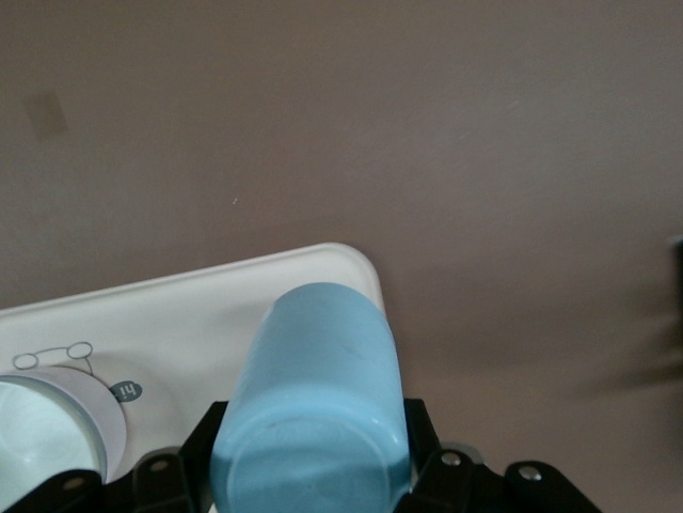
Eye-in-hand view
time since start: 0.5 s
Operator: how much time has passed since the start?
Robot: 0.5 s have passed since the start.
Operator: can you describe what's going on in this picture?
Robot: a black gripper is holding a light blue cup, with its base facing the camera, over a white tray with rounded corners. a white cup is at the lower left, next to a little line drawing and the number 14 on the tray. the surface behind it all is plain and brownish.
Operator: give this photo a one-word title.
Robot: cups
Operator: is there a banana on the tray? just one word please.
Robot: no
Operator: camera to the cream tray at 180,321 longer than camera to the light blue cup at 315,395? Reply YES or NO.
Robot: YES
